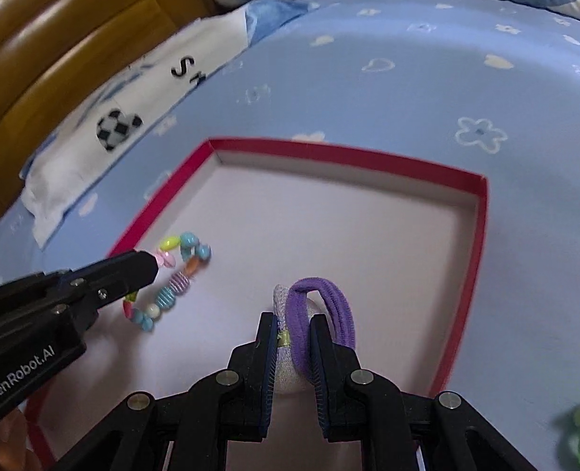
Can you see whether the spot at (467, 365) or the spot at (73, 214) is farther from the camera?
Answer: The spot at (73, 214).
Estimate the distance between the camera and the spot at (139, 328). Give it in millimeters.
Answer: 169 mm.
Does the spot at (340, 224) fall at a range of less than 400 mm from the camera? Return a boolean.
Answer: True
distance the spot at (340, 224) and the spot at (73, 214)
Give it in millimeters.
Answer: 362 mm.
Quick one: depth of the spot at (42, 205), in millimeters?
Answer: 330 mm.
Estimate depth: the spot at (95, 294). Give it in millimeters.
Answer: 107 mm.
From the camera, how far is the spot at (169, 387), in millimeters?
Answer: 140 mm.
